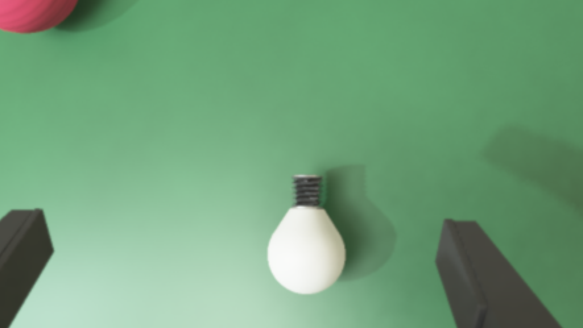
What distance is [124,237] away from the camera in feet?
0.827

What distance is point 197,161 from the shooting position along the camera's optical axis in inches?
9.75

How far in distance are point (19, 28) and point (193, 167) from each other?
108mm

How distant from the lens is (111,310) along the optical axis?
0.819 ft

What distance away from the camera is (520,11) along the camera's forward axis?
22.1 centimetres

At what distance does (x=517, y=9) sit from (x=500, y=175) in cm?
7.2

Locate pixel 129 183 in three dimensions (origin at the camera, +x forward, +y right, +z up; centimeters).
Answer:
(25.4, -8.0, -1.0)

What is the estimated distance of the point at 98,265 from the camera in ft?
0.832

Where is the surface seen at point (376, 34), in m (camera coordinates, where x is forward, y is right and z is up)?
(0.234, 0.039, 0.059)

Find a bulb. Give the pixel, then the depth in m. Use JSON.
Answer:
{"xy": [306, 241], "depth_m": 0.201}

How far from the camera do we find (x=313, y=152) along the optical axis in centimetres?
23.5

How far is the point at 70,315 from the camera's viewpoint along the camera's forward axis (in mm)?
254

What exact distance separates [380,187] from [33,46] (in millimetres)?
200

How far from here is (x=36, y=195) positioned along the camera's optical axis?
0.266m
